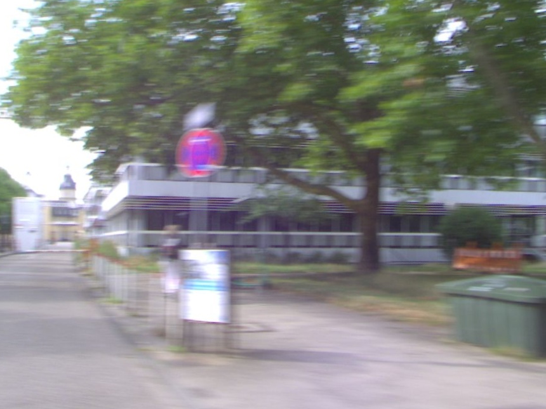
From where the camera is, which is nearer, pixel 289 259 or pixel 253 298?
pixel 253 298

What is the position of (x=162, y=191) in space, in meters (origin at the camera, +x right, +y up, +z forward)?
(-6.30, 0.71, 35.10)

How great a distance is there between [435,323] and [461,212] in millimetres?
27796

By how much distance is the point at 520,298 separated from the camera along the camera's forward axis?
734 cm

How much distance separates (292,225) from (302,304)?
23.7 metres

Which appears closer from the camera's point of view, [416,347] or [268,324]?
[416,347]

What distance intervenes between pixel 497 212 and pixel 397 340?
116 feet

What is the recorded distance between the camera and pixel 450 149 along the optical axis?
8665 millimetres

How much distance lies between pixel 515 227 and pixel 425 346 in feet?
124

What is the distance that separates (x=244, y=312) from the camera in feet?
39.8

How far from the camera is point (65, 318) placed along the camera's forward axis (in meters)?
11.4

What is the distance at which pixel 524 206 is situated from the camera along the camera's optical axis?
4262 cm

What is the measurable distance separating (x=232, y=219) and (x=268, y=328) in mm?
31681

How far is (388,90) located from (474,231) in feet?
92.3

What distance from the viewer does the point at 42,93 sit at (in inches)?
641

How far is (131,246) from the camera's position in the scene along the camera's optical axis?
3440 cm

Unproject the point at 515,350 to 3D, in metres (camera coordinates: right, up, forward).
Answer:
(2.86, -1.67, 7.48)

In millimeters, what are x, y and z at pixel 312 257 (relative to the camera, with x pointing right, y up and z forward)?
(2276, -3061, 37094)

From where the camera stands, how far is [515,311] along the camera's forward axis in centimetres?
747

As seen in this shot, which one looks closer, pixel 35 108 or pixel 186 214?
pixel 35 108

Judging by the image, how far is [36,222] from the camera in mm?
65490

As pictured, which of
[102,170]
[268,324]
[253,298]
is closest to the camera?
[268,324]

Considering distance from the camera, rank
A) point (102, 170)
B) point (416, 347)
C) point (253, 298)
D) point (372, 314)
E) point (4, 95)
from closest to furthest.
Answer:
point (416, 347)
point (372, 314)
point (253, 298)
point (4, 95)
point (102, 170)
